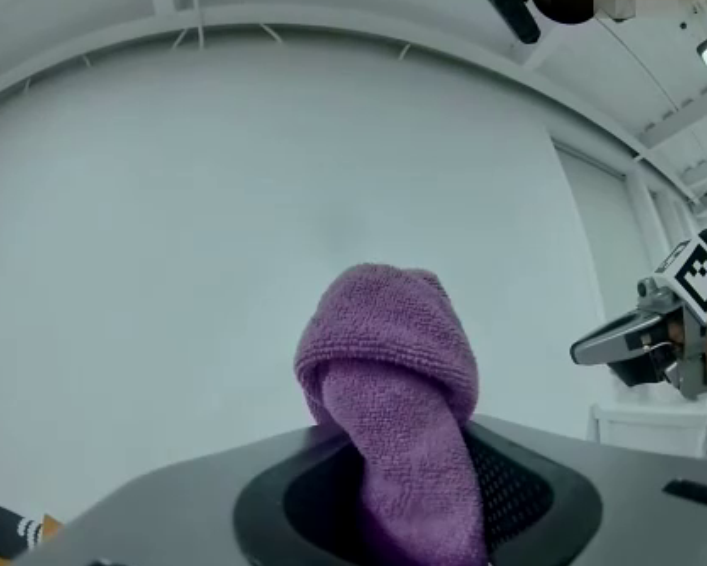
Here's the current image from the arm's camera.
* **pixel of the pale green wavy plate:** can't see any pale green wavy plate
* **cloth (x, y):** column 397, row 434
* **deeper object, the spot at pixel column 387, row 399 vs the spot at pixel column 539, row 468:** the spot at pixel column 387, row 399
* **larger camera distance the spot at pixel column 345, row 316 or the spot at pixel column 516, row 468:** the spot at pixel column 345, row 316
